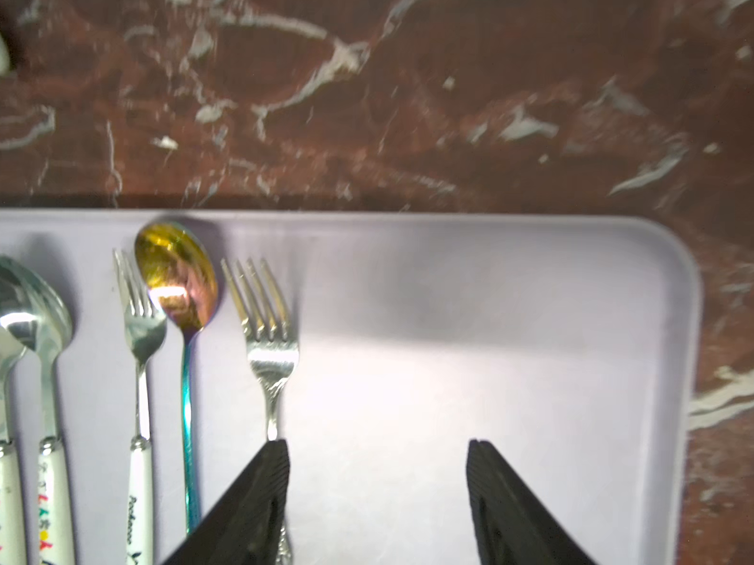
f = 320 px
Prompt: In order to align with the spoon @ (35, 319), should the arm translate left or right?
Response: left

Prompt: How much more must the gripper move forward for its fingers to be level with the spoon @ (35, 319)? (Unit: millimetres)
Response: 73

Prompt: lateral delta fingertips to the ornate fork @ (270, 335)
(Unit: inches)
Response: left: 2.2

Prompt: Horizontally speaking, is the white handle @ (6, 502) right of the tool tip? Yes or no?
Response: No

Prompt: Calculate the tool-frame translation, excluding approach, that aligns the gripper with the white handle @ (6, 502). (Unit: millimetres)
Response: left: 206, then down: 97

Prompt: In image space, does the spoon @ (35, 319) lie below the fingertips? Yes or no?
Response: No

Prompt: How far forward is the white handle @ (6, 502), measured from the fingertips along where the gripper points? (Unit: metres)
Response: 0.042

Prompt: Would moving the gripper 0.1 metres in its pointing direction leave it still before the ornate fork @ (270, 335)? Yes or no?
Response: No

